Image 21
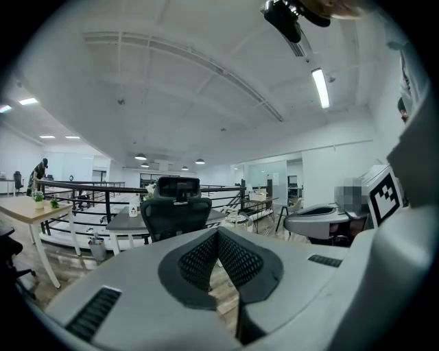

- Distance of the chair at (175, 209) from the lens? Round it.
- 0.6 m
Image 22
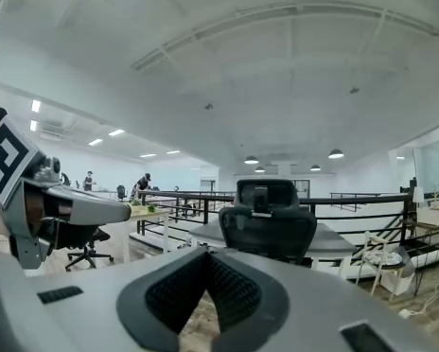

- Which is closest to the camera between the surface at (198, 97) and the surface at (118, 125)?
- the surface at (118, 125)
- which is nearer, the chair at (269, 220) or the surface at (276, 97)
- the chair at (269, 220)
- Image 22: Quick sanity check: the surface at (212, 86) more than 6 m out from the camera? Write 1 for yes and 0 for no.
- 0
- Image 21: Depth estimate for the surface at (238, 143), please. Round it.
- 4.5 m
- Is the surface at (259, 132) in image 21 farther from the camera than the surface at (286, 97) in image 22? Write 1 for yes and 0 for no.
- 1
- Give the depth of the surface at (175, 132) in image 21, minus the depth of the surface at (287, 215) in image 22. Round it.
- 3.4 m
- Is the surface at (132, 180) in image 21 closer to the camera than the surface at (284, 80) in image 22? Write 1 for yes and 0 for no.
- 0
